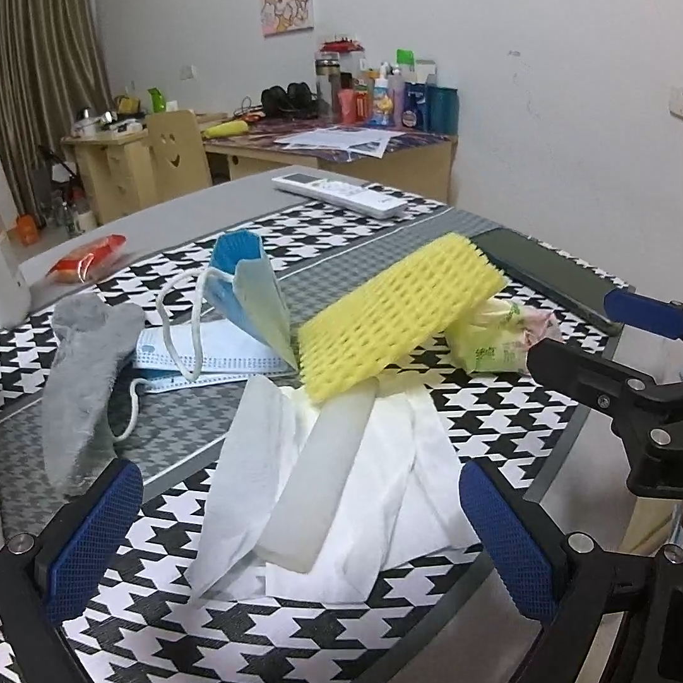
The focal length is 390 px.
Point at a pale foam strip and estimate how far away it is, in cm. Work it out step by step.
Pixel: (329, 476)
Edges: (297, 460), (346, 483)
Size in pixels = sqrt((346 - 297)^2 + (483 - 460)^2) = 54 px
True size ≈ 2.4 cm
Distance = focal length * true size / size in pixels = 390 * 2.4 / 54 = 17.3 cm
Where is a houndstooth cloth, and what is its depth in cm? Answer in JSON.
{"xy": [233, 666], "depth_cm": 10.5}
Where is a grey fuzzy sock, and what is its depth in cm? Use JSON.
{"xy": [83, 375], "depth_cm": 19.9}
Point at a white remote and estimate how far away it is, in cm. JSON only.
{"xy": [337, 192], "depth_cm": 42.4}
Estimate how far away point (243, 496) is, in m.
0.153
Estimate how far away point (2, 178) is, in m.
2.481
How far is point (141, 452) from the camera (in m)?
0.183
